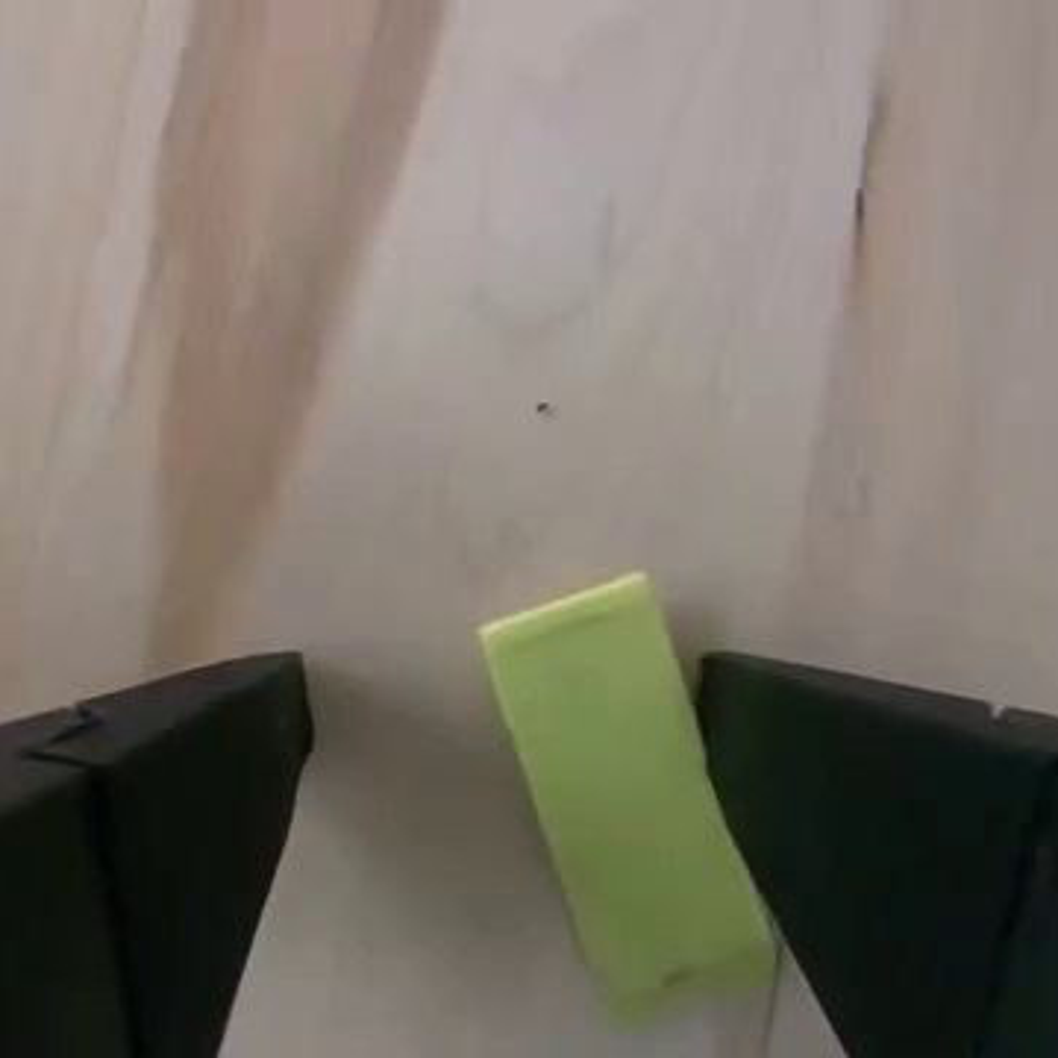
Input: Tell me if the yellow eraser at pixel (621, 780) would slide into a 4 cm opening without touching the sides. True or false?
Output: True.
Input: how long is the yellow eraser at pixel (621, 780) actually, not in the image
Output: 4.9 cm end to end.
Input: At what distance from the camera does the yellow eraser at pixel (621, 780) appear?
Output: It's roughly 10.6 cm from the lens.
